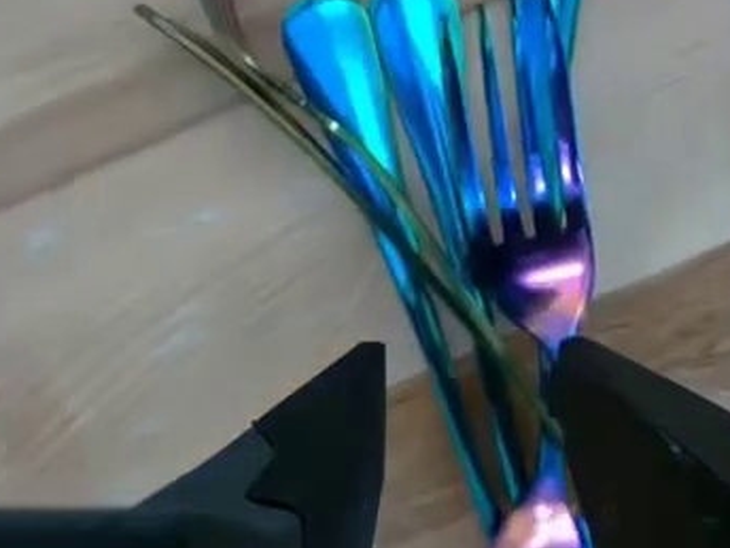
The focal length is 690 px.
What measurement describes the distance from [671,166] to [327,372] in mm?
100

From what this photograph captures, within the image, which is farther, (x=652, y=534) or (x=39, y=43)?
(x=39, y=43)

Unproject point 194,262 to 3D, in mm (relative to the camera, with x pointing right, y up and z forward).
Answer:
(-37, 3, 156)

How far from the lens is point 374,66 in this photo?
147 mm

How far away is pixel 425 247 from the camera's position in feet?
0.488

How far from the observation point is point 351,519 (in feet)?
0.246

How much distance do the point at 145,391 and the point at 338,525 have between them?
0.329 feet

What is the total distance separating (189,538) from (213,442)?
0.418 ft

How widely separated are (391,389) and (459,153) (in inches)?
2.13

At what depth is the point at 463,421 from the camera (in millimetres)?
151

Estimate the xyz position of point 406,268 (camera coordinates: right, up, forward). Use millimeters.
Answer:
(9, 1, 151)

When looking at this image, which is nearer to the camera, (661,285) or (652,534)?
(652,534)

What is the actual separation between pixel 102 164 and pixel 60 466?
0.068 meters

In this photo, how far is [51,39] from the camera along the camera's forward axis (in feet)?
0.509

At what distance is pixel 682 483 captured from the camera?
0.065 meters

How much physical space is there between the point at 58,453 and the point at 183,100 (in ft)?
0.274

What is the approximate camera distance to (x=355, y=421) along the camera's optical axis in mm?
77

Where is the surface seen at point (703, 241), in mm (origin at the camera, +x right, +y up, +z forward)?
(76, 7, 148)

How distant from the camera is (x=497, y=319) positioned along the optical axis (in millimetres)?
151

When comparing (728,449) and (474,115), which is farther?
(474,115)

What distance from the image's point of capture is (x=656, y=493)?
2.80 inches
